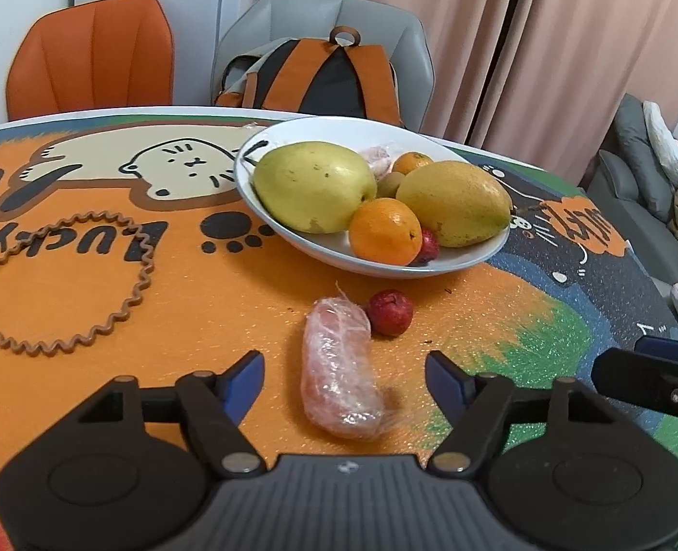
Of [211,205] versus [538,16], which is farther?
[538,16]

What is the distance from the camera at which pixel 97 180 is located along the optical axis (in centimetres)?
26.1

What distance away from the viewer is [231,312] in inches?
7.68

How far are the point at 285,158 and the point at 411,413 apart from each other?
0.162m

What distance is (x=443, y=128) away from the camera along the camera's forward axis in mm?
1468

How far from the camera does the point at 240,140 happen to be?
13.46 inches

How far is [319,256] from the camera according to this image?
7.80 inches

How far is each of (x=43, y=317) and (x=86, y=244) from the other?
66 mm

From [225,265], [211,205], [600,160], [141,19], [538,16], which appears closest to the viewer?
[225,265]

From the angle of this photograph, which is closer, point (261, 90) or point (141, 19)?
point (261, 90)

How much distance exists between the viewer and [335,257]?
18.7 cm

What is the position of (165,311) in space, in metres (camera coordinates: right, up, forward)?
(-0.098, -0.020, 0.186)

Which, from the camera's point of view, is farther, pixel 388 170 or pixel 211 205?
pixel 388 170

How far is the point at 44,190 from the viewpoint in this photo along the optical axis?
0.241 m

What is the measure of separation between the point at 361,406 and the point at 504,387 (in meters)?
0.071

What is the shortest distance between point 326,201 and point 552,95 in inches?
66.70

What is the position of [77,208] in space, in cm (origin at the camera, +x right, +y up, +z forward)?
(-21.4, 5.4, 23.2)

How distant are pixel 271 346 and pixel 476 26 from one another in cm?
150.3

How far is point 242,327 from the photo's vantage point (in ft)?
0.622

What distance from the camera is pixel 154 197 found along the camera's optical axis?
0.835ft

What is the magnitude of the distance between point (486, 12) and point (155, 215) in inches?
58.99

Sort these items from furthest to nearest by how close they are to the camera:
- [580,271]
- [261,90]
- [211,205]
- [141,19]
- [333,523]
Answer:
[141,19] > [261,90] > [580,271] > [211,205] > [333,523]

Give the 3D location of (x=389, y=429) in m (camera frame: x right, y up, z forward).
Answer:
(0.024, -0.074, 0.161)
